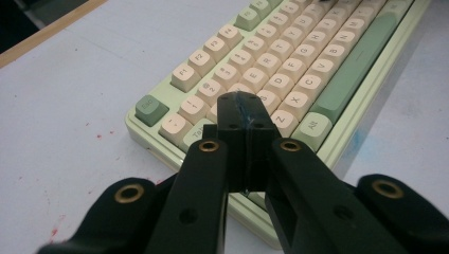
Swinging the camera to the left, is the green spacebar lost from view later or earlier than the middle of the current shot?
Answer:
Earlier.
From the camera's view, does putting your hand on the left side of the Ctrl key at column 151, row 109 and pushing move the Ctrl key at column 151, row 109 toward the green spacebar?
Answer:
Yes.
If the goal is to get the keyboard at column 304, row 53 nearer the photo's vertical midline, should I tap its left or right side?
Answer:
Right.
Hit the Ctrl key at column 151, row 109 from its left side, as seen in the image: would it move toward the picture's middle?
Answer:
Yes.
